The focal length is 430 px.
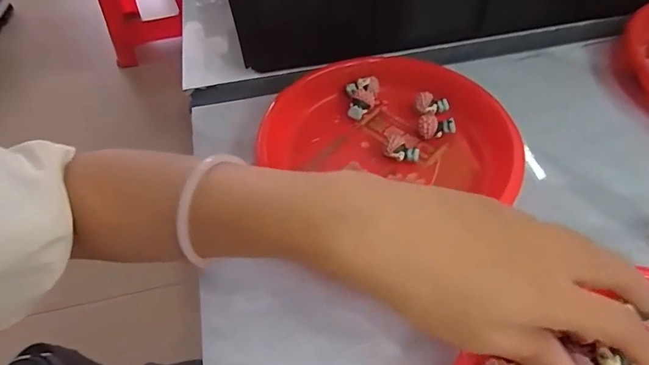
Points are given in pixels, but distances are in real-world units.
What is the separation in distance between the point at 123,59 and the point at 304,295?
1848mm

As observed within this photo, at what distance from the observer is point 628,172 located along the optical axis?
0.393 m

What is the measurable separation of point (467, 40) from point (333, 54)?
5.60 inches

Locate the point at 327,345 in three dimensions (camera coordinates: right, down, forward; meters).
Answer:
(0.002, 0.101, 0.266)

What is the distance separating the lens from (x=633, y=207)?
32.0 centimetres

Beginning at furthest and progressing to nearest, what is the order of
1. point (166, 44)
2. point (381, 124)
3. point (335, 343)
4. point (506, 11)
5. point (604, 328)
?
point (166, 44) > point (506, 11) > point (381, 124) > point (335, 343) > point (604, 328)

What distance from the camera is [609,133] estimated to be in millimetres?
399

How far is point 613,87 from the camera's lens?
0.400 metres

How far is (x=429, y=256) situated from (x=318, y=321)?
0.428 feet

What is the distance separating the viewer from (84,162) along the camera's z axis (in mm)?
263

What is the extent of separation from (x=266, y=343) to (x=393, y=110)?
229 millimetres

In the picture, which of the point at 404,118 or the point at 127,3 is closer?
the point at 404,118

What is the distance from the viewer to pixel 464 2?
1.314ft

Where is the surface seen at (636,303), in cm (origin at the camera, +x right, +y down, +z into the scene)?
(14.2, 5.5, 19.5)

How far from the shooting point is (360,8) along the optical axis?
0.380 meters

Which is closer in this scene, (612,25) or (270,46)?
(270,46)

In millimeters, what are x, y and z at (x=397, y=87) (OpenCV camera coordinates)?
(67, -87, 394)

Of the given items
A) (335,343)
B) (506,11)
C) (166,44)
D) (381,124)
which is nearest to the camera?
(335,343)

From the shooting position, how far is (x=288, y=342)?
27.0 centimetres

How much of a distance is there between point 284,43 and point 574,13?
0.996 ft

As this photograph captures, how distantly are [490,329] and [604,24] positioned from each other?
424 mm

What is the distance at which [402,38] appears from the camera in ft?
1.389
